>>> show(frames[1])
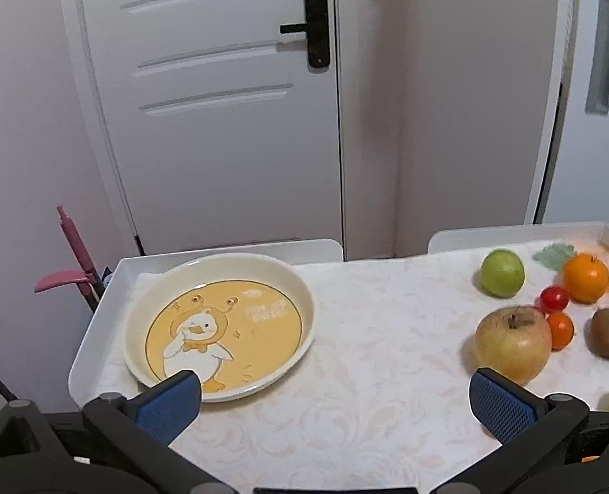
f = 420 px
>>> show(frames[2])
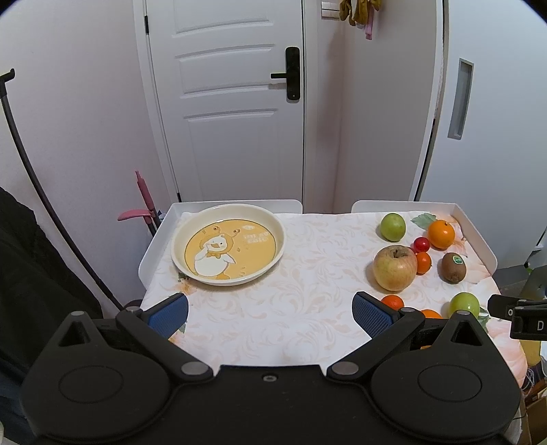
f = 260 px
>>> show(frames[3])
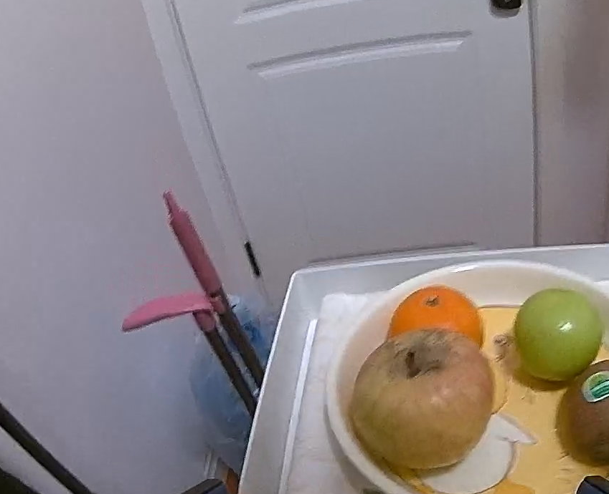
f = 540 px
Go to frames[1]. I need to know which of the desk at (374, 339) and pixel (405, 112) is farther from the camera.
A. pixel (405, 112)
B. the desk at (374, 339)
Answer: A
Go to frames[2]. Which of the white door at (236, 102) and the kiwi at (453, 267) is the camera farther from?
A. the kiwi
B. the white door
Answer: B
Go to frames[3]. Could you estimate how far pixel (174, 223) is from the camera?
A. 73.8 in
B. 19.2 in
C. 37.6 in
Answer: B
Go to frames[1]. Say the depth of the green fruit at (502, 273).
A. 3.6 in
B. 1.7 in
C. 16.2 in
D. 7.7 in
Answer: C
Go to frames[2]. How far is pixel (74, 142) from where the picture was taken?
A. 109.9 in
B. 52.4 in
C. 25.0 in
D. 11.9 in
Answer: C
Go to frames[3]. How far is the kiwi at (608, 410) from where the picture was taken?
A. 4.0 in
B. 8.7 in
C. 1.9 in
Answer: B
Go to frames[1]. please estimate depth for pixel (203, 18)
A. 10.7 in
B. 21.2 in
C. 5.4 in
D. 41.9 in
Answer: D
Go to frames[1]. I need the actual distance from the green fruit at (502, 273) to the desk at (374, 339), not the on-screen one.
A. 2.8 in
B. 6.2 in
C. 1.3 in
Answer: B
